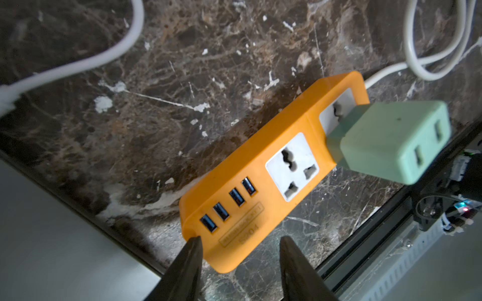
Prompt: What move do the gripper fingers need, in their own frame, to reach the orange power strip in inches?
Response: right by 0.2 inches / up by 0.7 inches / forward by 0.7 inches

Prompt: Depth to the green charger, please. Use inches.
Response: 3.5 inches

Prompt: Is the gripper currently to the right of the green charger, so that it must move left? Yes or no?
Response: no

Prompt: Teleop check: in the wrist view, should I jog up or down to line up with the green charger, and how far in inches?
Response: up by 2.1 inches

